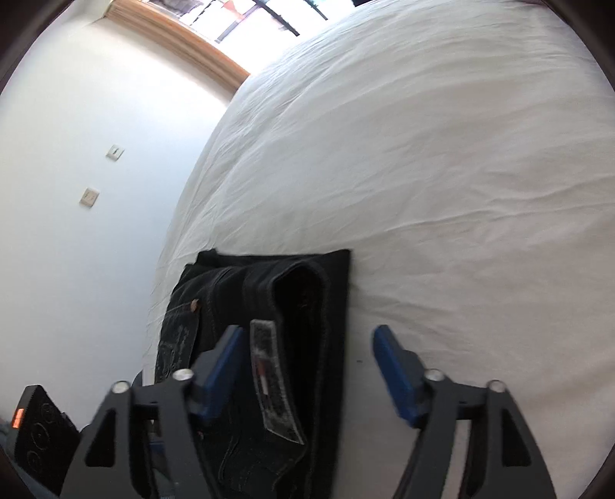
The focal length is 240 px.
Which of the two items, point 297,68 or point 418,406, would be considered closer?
point 418,406

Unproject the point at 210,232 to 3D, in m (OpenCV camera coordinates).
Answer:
(-0.156, -0.054, 0.350)

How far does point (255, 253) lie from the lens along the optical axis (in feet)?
0.83

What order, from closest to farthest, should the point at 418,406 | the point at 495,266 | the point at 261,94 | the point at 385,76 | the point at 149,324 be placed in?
the point at 418,406 → the point at 495,266 → the point at 385,76 → the point at 149,324 → the point at 261,94

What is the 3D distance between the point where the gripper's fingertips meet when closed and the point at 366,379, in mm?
53

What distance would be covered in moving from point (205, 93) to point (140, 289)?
70.53 inches

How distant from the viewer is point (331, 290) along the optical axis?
15.4 cm

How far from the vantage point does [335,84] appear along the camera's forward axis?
0.995 feet

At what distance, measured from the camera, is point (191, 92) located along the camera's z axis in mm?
1443

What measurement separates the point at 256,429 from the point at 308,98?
466mm

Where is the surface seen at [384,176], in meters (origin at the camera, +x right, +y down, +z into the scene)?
(0.065, -0.076, 0.182)

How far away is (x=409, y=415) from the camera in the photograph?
0.06 m

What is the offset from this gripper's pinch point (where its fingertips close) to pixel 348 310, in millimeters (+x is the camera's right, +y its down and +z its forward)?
(27, -5, 33)

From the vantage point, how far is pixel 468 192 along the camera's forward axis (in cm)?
12.9

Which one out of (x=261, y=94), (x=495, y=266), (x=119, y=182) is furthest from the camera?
(x=119, y=182)

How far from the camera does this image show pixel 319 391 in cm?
13.6

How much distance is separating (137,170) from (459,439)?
1671 millimetres

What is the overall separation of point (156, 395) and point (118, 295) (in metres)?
1.29

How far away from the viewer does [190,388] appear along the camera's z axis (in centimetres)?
6.8

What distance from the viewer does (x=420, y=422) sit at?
0.197ft

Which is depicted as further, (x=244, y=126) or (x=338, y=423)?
(x=244, y=126)

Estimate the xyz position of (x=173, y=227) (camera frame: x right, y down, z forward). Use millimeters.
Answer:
(-342, -98, 521)

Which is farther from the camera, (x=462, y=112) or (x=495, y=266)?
(x=462, y=112)

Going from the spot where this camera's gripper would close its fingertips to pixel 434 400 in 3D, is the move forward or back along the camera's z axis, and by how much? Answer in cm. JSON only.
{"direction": "back", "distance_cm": 6.9}

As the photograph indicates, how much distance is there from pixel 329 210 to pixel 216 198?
0.27m

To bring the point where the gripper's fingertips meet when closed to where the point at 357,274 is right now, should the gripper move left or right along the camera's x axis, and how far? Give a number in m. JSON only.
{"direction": "right", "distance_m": 0.035}

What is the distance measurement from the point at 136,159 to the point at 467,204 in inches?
65.00
